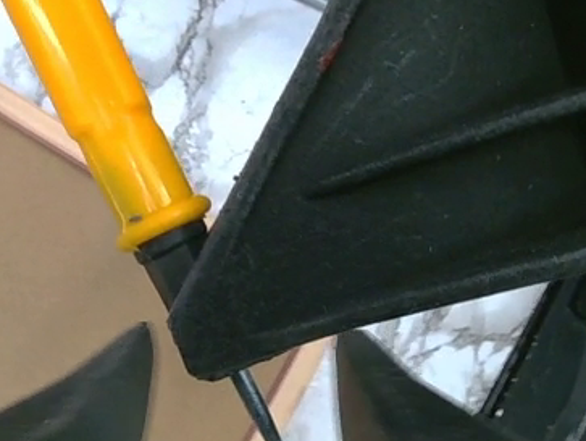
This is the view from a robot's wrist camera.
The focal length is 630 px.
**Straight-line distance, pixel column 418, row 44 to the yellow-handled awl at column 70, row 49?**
5.7 centimeters

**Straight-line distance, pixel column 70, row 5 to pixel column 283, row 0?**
37.1 centimeters

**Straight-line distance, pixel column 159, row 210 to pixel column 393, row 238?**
4.0 centimeters

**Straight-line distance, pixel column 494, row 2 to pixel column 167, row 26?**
36.3 centimeters

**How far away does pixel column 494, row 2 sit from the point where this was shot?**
9.8 centimeters

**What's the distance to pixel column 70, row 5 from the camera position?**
10.8 centimeters

